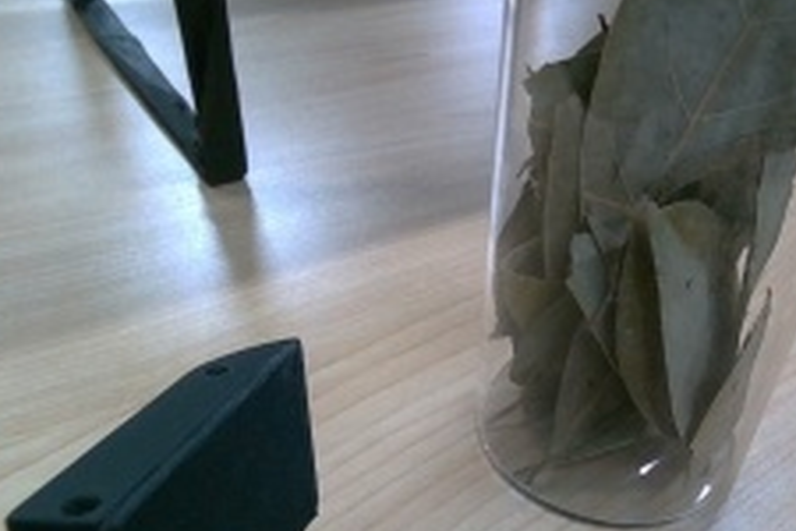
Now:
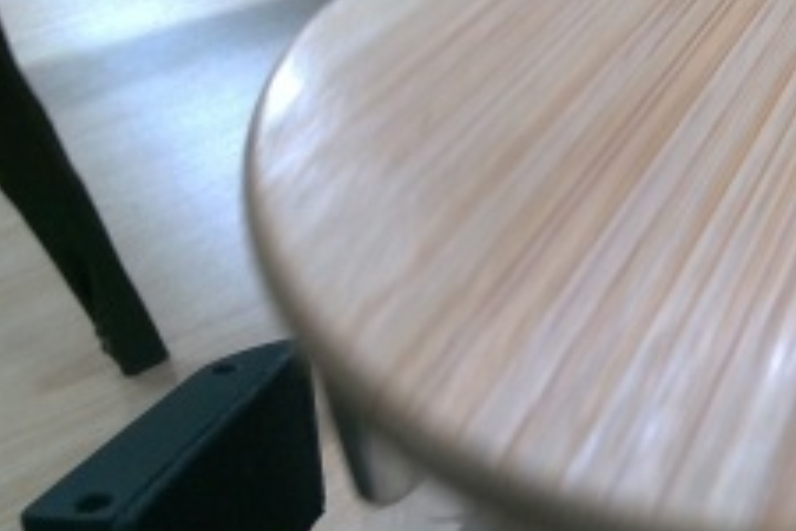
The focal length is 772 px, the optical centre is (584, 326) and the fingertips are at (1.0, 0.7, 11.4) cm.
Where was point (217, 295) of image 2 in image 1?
[295, 146]
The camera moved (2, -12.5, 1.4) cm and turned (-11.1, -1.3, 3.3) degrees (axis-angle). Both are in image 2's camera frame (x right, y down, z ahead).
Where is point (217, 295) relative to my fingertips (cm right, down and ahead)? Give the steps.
Same point in image 1: (295, 146)
Lens distortion: small
Corrected for the turn = (295, 146) rotated by (11.1, 1.3, -3.3) degrees = (282, -1)
Disparity in y = -1 - 295 = -296 px
Pixels from centre = -1 - 326 = -327 px
Depth = (focal length × move down - pixels from centre × move ahead) / disparity = (772 × (-12.5) - (-327) × 1.4) / (-296) = (-9650 - (-457.8)) / (-296) = -9192.2 / (-296) = 31.1 cm
Right of the camera = (x - centre x) × depth / focal length = (217 - 584) × 31.1 / 772 = -14.8 cm
Down from the camera = (y - centre y) × depth / focal length = (295 - 326) × 31.1 / 772 = -1.2 cm
Offset = (right, down, depth) - fingertips = (-14.8, -1.2, 31.1) - (1.0, 0.7, 11.4) = (-15.8, -1.9, 19.7) cm
Would the fingertips close on that exact spot? no
